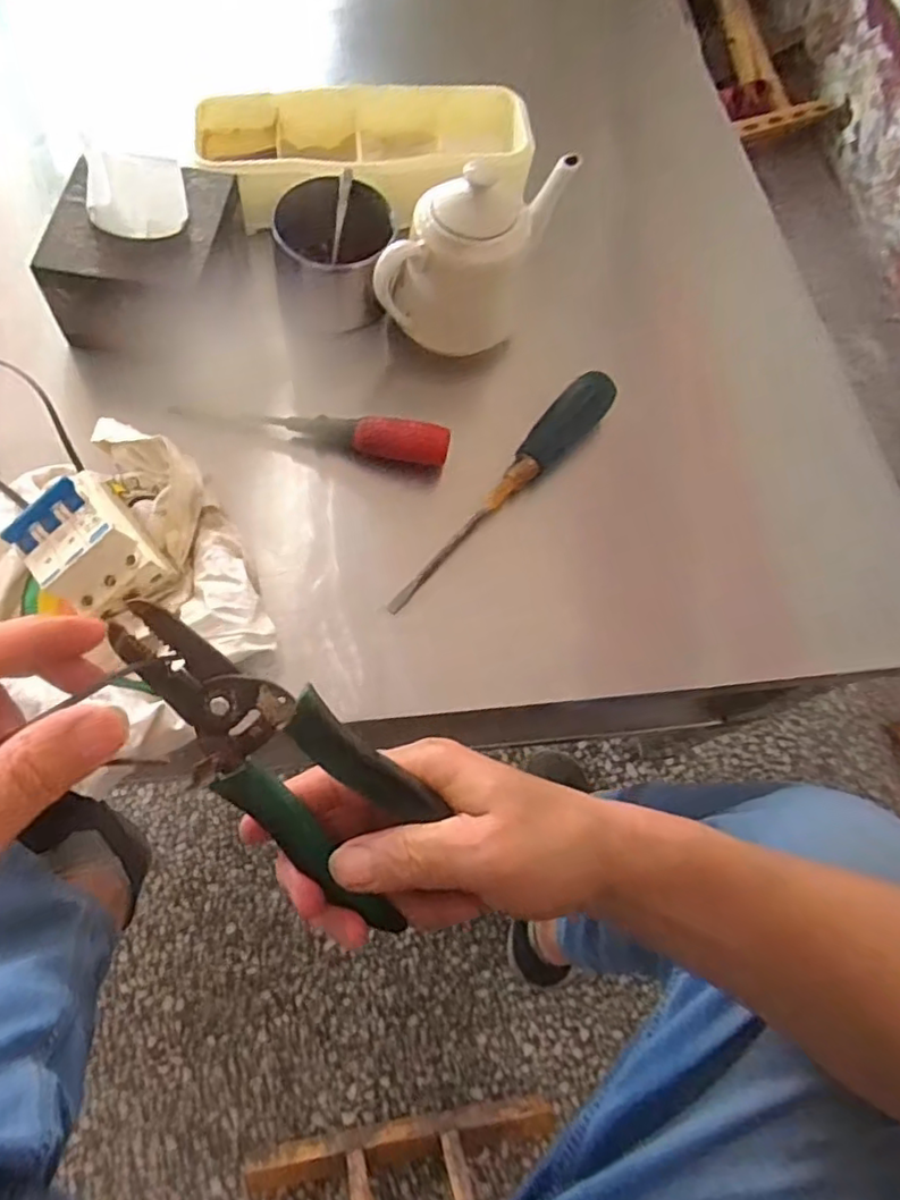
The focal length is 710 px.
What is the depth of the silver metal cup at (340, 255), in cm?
54.9
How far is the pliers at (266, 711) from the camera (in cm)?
28.3
